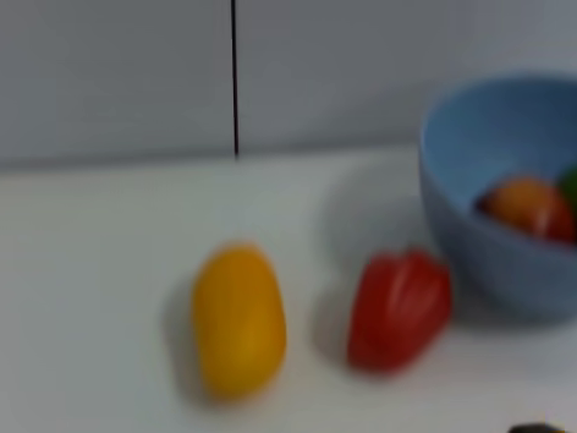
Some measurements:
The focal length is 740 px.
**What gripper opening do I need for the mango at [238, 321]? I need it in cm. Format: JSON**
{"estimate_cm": 5.6}

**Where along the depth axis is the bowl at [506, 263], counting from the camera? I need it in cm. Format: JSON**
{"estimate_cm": 42.0}

